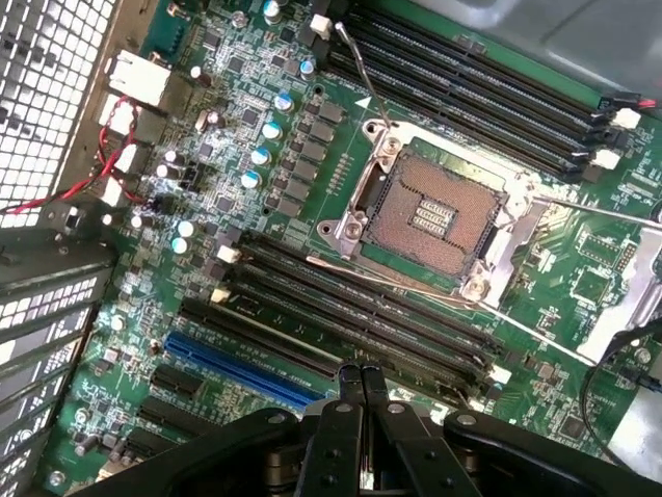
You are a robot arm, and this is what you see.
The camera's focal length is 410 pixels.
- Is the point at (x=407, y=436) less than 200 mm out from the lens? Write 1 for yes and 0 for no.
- 1
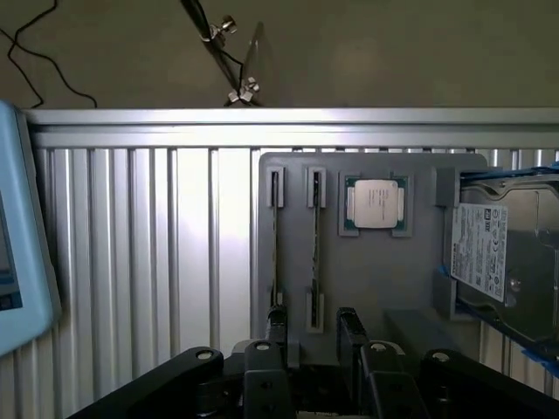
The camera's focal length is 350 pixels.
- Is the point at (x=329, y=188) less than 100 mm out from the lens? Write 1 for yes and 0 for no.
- 0
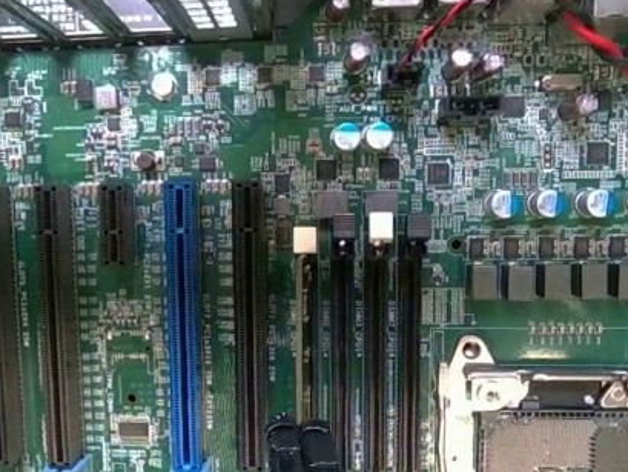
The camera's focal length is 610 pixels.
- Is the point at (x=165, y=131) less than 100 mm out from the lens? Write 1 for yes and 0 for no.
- 0
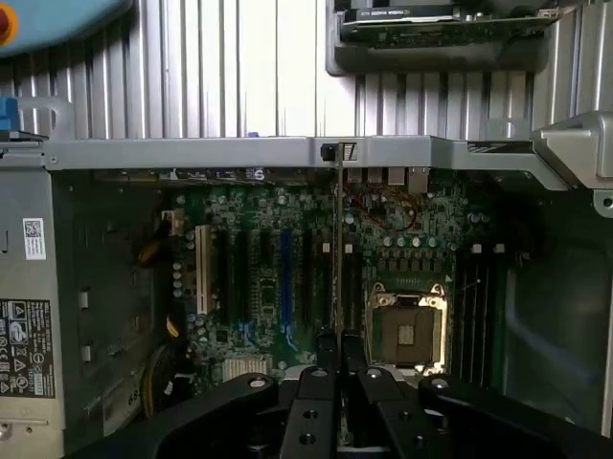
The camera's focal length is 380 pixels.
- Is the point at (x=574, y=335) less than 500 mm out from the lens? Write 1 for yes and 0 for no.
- 1
